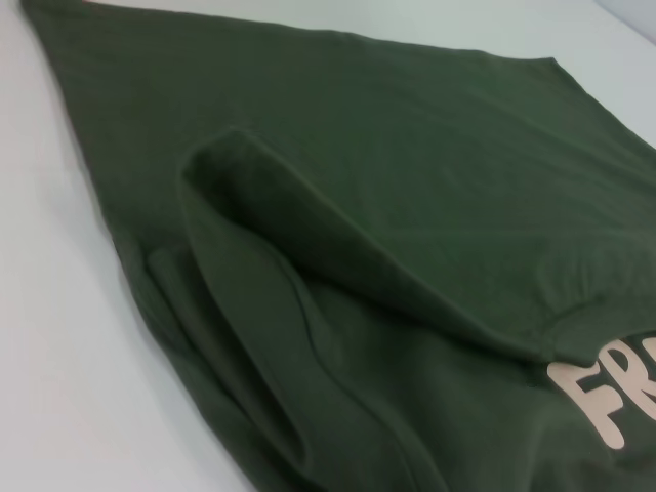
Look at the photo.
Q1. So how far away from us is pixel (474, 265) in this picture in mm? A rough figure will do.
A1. about 336 millimetres

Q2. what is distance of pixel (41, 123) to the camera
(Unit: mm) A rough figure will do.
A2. about 307 millimetres

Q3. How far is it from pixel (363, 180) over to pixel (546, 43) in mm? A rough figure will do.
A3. about 458 millimetres

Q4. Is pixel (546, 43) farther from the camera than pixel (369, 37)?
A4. yes

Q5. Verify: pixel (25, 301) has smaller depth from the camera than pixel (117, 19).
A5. yes

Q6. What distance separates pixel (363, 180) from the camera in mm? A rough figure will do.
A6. about 364 millimetres

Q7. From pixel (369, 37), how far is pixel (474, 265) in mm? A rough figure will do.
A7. about 282 millimetres

